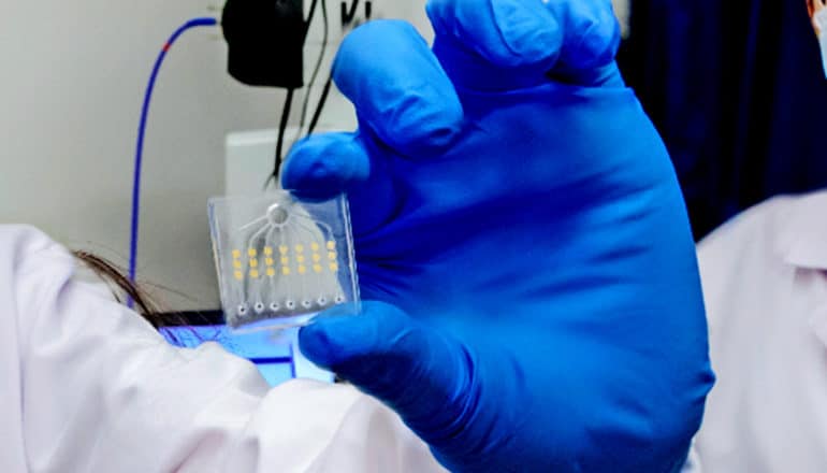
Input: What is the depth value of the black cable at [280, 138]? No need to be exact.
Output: 112 cm
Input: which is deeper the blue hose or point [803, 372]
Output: The blue hose
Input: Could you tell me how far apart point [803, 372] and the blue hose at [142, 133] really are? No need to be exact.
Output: 66 cm
